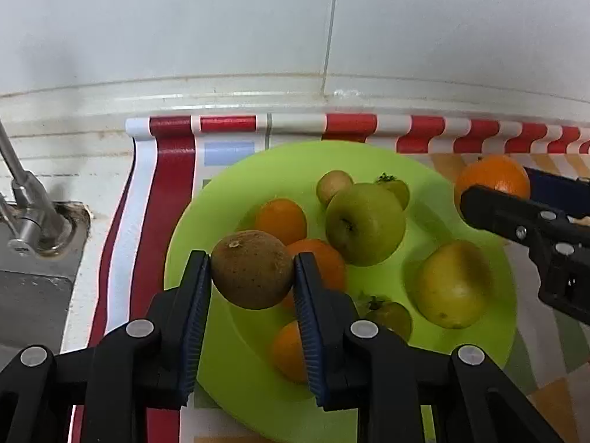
With respect to the picture, does the small brownish fruit near <250, 265> head down or up to reach the green plate near <237, 373>?
down
Is the small brownish fruit near <250, 265> too wide to fit between the fingers when they open to 50 mm? (Y/N)
N
